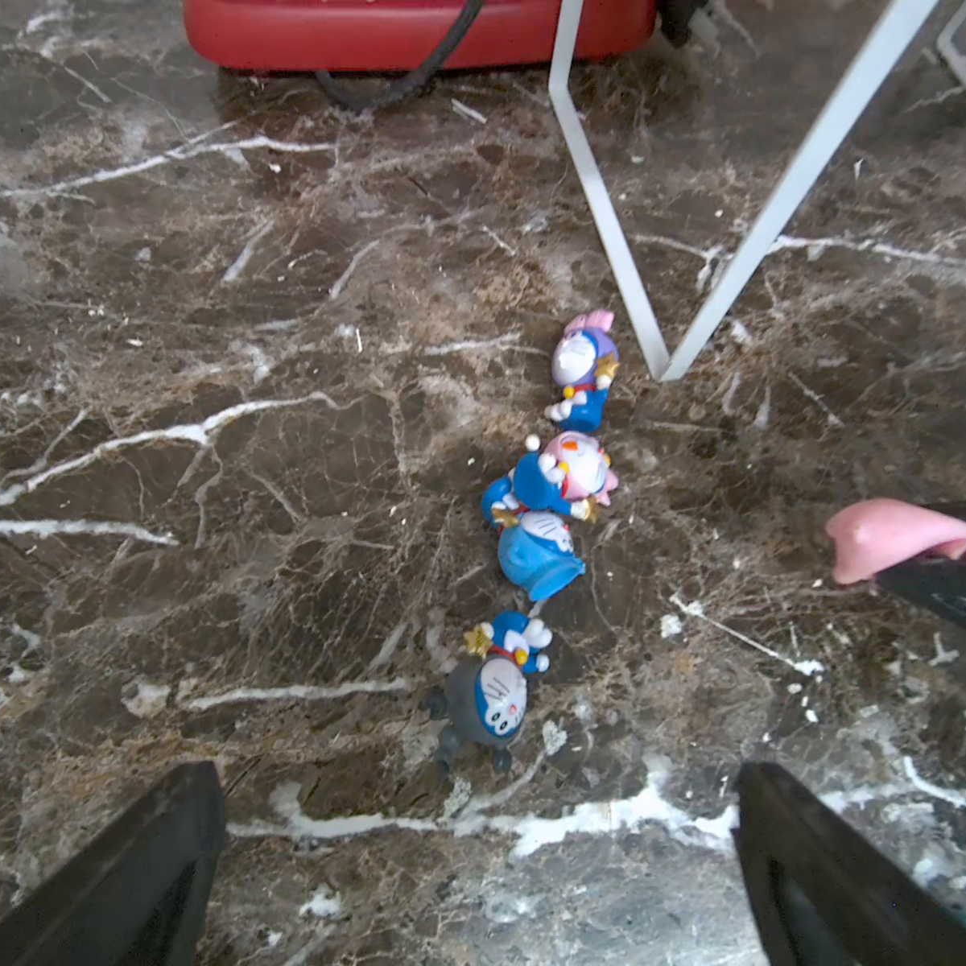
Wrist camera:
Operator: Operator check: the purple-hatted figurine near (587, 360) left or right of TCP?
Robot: Right.
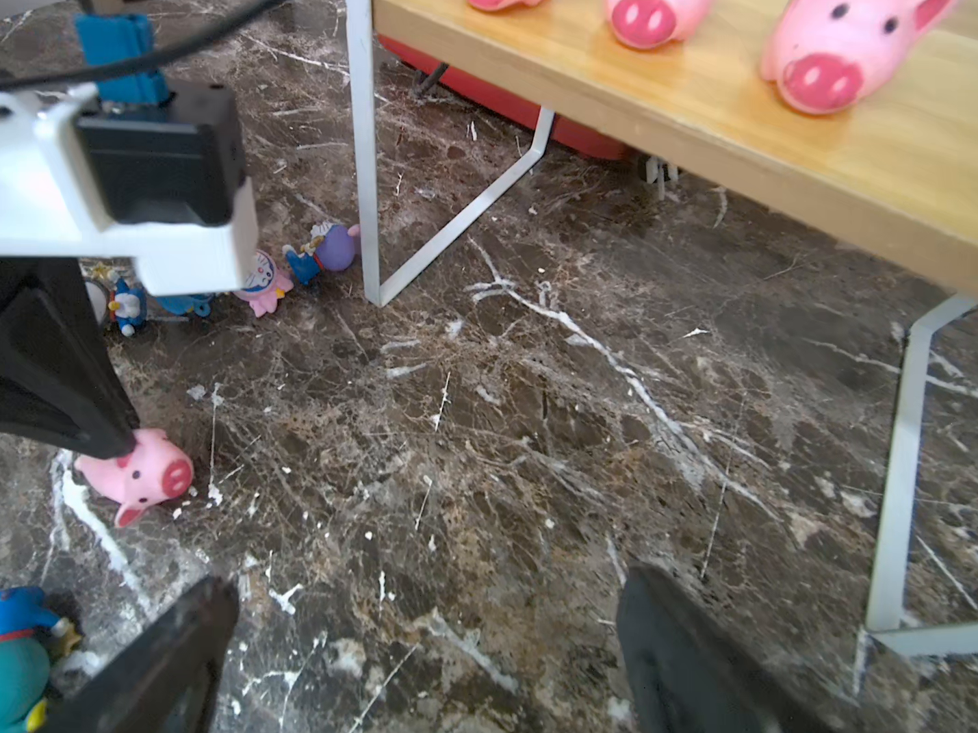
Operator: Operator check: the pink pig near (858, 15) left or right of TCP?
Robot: Right.
